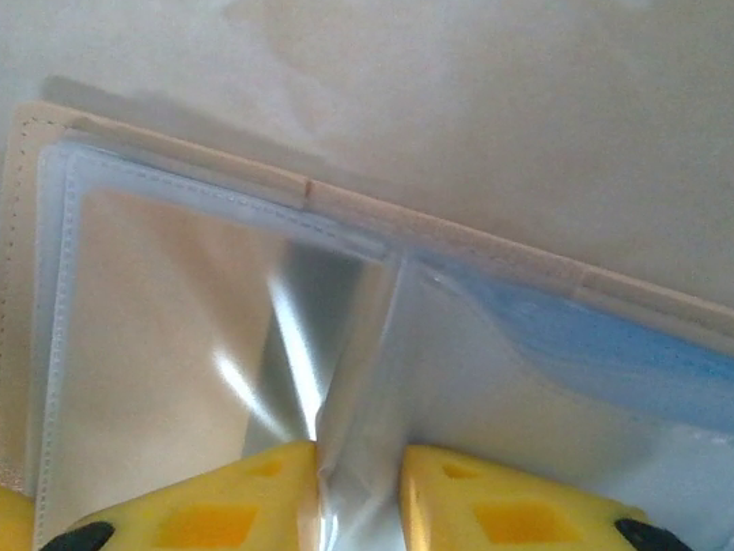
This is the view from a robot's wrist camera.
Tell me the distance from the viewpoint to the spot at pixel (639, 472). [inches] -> 3.1 in
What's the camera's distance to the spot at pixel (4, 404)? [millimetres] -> 121 mm
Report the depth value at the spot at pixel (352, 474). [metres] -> 0.088 m
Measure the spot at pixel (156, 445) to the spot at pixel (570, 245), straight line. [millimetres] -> 81 mm
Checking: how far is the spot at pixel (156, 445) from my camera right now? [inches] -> 4.0 in
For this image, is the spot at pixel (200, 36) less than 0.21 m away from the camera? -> yep
